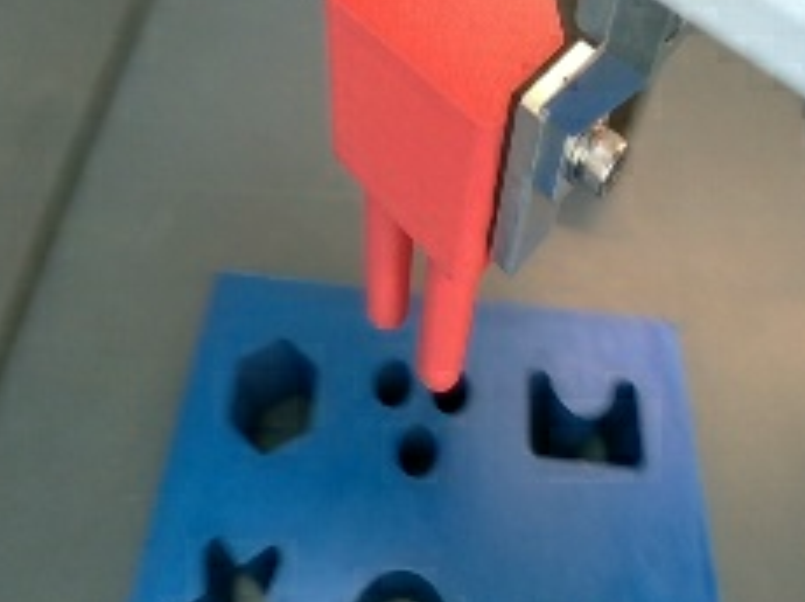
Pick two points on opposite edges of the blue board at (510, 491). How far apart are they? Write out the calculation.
Physical size: about 22.7 cm
Endpoints: (162, 491), (698, 491)
Apparent size = 698 - 162 = 536 px
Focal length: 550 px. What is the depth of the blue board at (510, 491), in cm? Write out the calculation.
Distance from the camera = focal length * physical size / apparent size = 550 * 22.7 / 536 = 23.3 cm
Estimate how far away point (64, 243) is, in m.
0.348
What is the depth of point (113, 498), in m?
0.279
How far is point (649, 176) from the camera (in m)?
0.369
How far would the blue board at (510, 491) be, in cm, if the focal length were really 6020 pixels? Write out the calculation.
Distance from the camera = focal length * physical size / apparent size = 6020 * 22.7 / 536 = 255.0 cm
